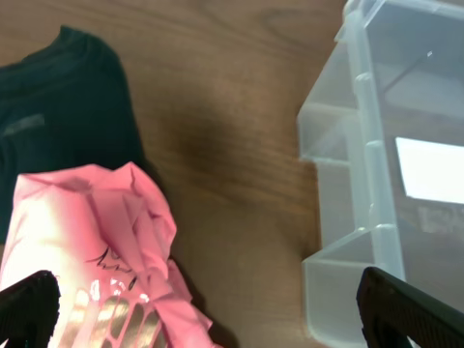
Would pulling the dark teal garment located at (49, 109) to the left bring it closer to the centre of the photo? -> no
Were the container located at (413, 83) exchanged with an item placed at the very middle of the picture, in which direction, left or right, would the container located at (413, 83) be carried? -> left
Should a person facing the camera turn right to look at the dark teal garment located at (49, 109)? -> yes
